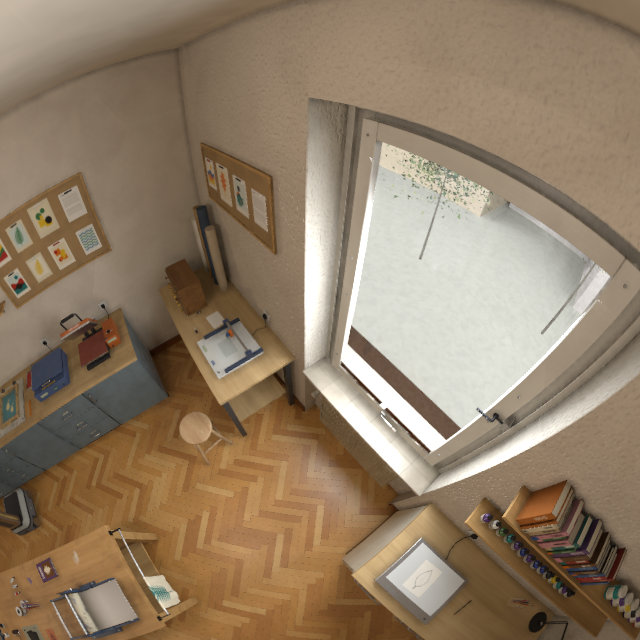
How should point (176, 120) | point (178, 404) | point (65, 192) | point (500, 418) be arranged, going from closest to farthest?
point (500, 418)
point (65, 192)
point (176, 120)
point (178, 404)

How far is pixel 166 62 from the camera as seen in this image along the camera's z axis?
1283 mm

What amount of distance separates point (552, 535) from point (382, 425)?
1.34 metres

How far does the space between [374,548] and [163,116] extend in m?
3.40

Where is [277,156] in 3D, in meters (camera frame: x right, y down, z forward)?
(-0.181, -0.697, 1.090)

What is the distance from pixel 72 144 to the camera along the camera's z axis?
1235 mm

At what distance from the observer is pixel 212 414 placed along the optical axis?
265.4 centimetres

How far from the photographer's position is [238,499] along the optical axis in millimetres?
2142

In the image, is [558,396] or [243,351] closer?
[558,396]

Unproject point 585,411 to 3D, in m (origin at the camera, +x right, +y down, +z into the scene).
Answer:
(0.716, 0.247, 0.518)

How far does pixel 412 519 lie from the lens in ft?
4.79

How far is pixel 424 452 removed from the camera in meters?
1.62

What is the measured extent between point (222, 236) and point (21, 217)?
1.73 m

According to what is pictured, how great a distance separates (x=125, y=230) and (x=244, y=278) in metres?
1.16

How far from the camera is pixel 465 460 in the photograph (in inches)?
52.59

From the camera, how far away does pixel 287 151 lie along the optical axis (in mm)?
1021

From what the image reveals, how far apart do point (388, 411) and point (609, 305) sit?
1454 mm

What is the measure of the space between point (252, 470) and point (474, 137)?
8.935ft

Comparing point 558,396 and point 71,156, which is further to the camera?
point 71,156

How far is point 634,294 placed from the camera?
41.2 cm

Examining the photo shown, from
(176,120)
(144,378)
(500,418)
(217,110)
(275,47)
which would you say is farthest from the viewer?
(144,378)

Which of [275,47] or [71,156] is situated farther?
[71,156]

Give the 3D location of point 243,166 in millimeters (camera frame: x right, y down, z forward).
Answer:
(-403, -809, 1343)
